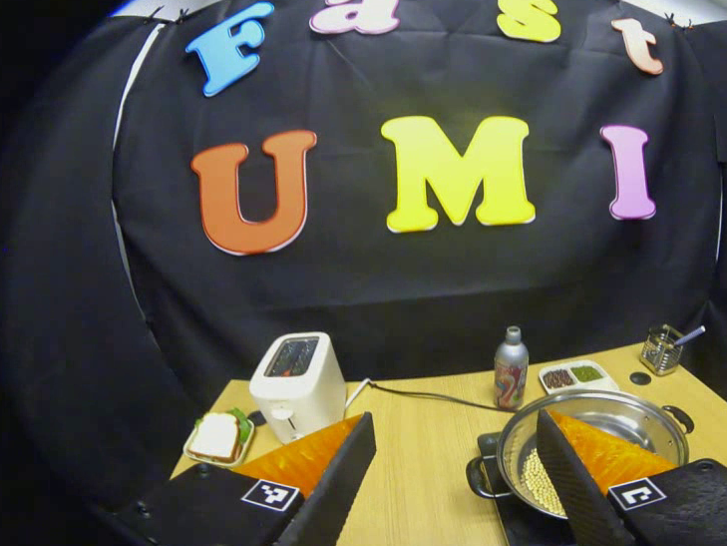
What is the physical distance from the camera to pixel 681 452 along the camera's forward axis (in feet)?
0.587

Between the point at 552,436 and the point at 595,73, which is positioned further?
the point at 595,73

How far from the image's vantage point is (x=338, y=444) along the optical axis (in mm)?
114

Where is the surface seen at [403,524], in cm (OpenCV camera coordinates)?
(1.4, 33.8, 27.1)

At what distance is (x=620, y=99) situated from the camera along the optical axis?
50.9 cm

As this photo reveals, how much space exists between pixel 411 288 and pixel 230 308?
17.54 inches

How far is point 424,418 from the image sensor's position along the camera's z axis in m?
0.483

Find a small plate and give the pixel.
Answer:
[195, 452]

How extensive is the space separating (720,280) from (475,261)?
0.859m

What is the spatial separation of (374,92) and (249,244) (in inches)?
18.14

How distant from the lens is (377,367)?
0.748 meters

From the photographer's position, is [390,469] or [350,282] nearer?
[390,469]

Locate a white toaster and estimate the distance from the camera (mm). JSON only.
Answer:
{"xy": [297, 386], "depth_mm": 452}

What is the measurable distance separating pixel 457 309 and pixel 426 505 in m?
0.487

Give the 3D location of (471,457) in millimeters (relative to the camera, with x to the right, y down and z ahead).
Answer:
(134, 304, 370)

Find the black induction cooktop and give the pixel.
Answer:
(536, 545)

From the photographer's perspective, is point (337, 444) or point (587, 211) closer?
point (337, 444)

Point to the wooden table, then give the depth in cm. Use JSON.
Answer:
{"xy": [414, 480], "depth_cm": 34.6}

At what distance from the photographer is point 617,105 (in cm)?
51.7

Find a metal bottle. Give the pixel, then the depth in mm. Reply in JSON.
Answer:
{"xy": [510, 368], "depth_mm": 444}

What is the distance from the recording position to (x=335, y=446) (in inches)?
4.44

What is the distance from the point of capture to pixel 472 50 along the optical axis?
0.549 m

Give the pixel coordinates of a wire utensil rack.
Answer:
(663, 347)
